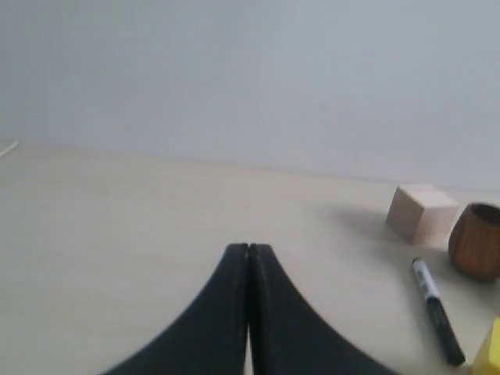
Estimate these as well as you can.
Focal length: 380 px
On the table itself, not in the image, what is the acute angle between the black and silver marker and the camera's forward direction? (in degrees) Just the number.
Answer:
3
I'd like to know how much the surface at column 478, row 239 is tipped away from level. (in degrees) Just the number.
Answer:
82
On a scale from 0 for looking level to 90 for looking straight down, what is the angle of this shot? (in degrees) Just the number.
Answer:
28
